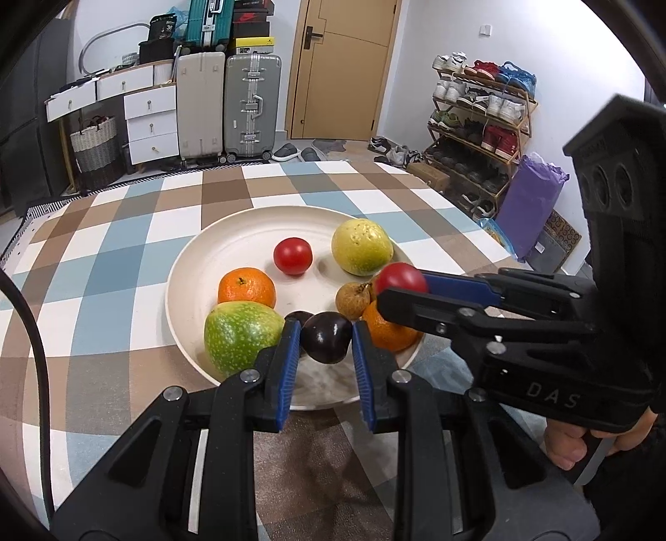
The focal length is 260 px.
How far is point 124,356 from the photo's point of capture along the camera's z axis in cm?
13.6

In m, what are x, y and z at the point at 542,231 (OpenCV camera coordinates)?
(1.250, -0.176, 1.084)

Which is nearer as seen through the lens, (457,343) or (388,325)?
(457,343)

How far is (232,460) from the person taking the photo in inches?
1.72

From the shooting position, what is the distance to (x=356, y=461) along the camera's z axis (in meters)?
0.12

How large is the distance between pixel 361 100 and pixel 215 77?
165.6cm

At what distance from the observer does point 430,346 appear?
7.23 inches

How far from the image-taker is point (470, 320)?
0.296ft

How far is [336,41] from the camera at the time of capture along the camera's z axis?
5.802 feet

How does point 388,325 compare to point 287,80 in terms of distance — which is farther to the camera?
point 287,80

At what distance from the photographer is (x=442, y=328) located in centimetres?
10.4

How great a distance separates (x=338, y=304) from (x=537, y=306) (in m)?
0.14

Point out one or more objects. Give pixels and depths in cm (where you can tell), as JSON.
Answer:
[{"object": "plate", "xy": [182, 266], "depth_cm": 18.2}, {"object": "green mango", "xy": [237, 337], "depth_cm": 11.6}, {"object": "orange", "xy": [386, 333], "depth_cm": 15.0}, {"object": "checkered worktop", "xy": [104, 271]}]

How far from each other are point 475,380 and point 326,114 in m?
2.71

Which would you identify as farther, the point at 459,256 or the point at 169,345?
the point at 459,256

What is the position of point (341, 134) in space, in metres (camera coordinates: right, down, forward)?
(0.163, -1.373, 2.532)

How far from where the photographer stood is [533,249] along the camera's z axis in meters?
1.16

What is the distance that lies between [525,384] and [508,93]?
5.618 ft
